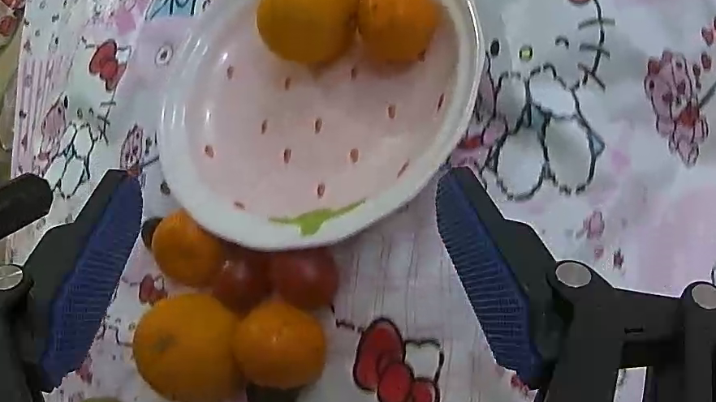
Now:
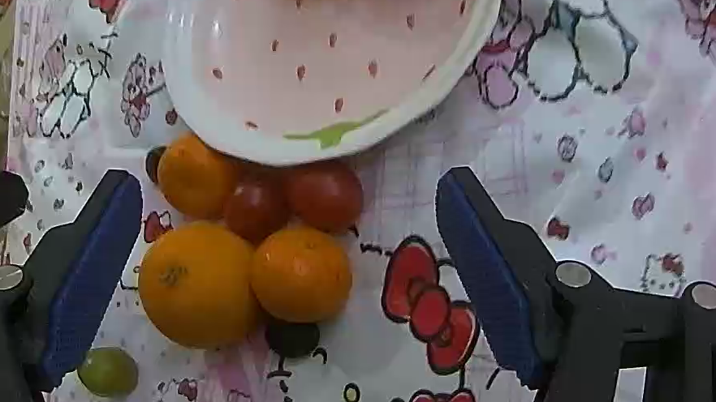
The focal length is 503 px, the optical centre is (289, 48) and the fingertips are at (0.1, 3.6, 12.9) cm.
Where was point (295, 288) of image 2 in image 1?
[275, 354]
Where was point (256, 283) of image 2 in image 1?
[239, 350]
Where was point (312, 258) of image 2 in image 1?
[290, 330]
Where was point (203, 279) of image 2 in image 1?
[191, 339]
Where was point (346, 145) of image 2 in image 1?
[324, 234]
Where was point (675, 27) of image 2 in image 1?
[643, 128]
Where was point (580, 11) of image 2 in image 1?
[551, 113]
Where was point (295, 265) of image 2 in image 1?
[275, 335]
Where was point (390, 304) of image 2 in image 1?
[360, 375]
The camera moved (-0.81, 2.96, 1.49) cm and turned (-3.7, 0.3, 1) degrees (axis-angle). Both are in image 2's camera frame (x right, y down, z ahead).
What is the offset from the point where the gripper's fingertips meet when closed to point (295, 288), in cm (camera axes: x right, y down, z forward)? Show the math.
In image 1: (275, 354)
Lens distortion: too large to triangulate
Depth: about 18.5 cm
Right of the camera: about 0.2 cm
Down from the camera: about 9.6 cm
From the fingertips = (right, down, depth) - fingertips = (0.2, 9.6, 18.5) - (0.1, 3.6, 12.9) = (0.1, 6.0, 5.6) cm
Would the fingertips close on that exact spot? no
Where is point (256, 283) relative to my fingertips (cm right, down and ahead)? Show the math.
In image 1: (239, 350)
Lens distortion: too large to triangulate
Depth: about 19.4 cm
Right of the camera: about -1.4 cm
Down from the camera: about 9.8 cm
From the fingertips = (right, down, depth) - fingertips = (-1.4, 9.8, 19.4) - (0.1, 3.6, 12.9) = (-1.5, 6.2, 6.5) cm
Would the fingertips close on that exact spot? no
